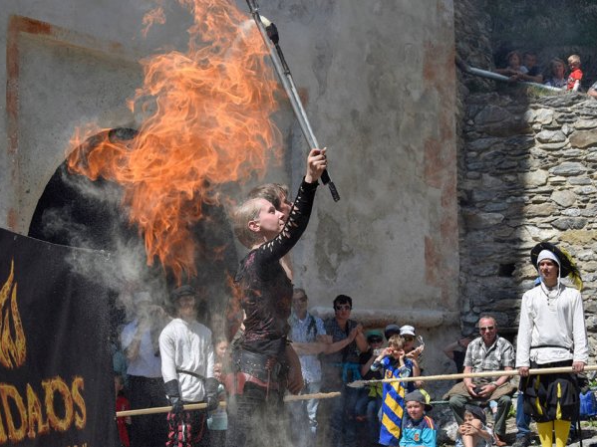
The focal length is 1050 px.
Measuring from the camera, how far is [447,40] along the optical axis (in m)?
13.8

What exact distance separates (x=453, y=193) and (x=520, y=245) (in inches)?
43.8

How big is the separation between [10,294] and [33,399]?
40 centimetres

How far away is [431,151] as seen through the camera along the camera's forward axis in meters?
13.4

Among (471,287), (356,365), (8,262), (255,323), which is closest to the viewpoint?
(8,262)

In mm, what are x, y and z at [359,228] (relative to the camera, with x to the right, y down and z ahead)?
(699, 57, 12072)

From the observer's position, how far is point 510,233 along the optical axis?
45.3 feet

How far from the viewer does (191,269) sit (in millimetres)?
10796

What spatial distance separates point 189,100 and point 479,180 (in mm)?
6727

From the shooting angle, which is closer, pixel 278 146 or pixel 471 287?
pixel 278 146

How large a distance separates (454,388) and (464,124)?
478 cm

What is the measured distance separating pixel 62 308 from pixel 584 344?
19.1ft

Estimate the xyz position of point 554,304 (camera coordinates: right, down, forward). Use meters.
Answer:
(2.17, 0.68, 8.84)

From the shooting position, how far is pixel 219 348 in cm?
909

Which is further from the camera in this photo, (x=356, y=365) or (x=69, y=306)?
(x=356, y=365)

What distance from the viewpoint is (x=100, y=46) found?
8.79m

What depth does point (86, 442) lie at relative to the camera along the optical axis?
4001mm

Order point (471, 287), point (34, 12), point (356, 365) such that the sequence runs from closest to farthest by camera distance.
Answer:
point (34, 12) < point (356, 365) < point (471, 287)

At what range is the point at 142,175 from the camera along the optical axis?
7463mm

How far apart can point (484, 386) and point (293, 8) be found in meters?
4.41

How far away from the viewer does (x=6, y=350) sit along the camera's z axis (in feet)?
11.4

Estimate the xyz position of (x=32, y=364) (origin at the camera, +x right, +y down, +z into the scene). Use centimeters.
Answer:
(-92, 49, 366)

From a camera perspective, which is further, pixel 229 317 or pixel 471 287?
pixel 471 287
